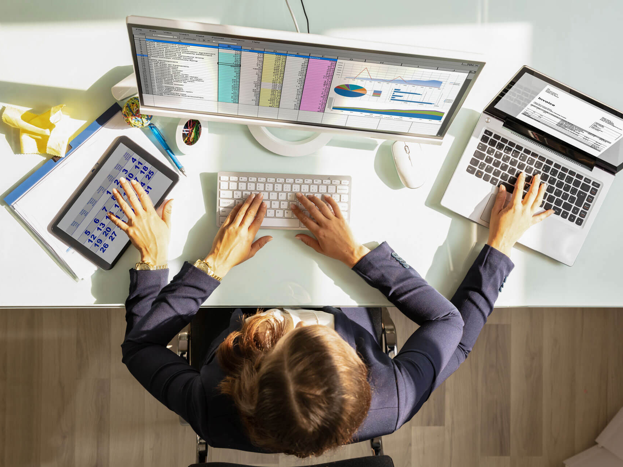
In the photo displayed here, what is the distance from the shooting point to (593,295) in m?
1.14

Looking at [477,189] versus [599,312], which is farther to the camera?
[599,312]

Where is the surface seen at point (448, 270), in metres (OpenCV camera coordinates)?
(0.35, 0.10, 1.13)

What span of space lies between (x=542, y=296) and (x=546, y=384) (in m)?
0.87

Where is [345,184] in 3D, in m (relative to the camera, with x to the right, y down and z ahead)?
(0.08, -0.12, 1.08)

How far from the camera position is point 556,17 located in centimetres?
114

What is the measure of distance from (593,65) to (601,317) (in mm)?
1120

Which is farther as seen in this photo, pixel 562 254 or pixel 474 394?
pixel 474 394

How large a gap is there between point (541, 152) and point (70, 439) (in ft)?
6.07

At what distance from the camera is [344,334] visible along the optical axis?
1079 millimetres

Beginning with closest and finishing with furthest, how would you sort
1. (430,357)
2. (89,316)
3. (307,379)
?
(307,379) → (430,357) → (89,316)

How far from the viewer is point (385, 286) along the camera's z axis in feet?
3.45

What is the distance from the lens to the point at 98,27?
104 cm

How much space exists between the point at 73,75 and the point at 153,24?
469 mm

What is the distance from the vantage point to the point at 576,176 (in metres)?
1.12

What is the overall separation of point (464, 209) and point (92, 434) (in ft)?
5.08

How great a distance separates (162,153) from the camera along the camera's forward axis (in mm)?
1056

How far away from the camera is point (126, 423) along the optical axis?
1648mm

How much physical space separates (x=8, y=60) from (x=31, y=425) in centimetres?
131

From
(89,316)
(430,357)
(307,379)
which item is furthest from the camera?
(89,316)

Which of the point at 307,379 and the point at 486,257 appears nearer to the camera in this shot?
the point at 307,379

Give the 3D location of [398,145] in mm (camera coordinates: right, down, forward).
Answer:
(211, -215, 1070)

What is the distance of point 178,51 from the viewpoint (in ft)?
2.51
